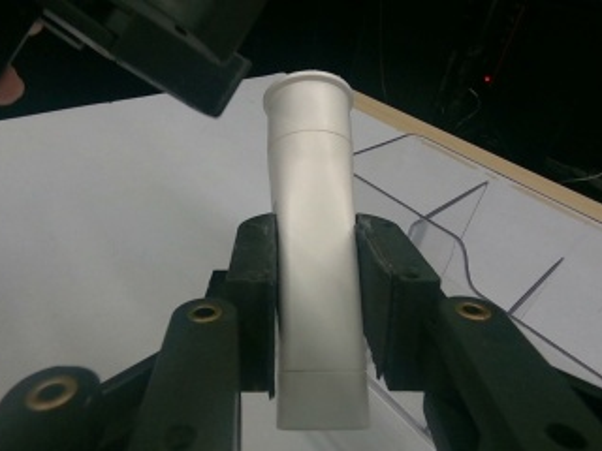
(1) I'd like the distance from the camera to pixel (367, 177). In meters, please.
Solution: 0.375m
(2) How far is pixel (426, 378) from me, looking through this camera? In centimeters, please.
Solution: 7.3cm
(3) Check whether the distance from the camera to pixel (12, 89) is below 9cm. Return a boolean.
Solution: false
